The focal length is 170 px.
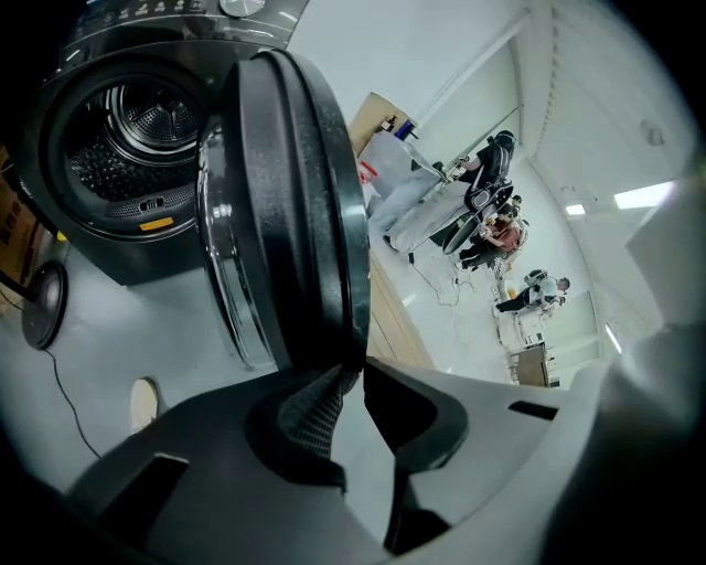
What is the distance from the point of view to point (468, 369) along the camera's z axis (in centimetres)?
162.3

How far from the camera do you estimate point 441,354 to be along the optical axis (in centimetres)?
145.3

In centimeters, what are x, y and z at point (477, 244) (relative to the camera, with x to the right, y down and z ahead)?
(199.9, -57.9, 229.9)

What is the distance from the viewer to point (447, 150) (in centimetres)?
190.7

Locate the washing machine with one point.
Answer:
[122, 211]

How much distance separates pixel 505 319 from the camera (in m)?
2.878

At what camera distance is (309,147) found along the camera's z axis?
6.9 centimetres

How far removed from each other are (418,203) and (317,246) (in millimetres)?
1709

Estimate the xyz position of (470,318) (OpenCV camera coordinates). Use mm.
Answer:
(1675, 548, 2065)

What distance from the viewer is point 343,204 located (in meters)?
0.077

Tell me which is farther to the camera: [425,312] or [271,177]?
[425,312]

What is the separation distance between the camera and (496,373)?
79.33 inches

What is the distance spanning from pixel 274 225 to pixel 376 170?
138.7cm

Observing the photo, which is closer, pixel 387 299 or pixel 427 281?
pixel 387 299

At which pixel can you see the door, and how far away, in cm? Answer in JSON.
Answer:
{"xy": [292, 200], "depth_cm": 7.4}

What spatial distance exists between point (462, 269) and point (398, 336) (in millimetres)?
2186

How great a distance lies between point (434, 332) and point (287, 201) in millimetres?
1756

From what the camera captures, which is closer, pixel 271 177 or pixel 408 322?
pixel 271 177

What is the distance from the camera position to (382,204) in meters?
1.232
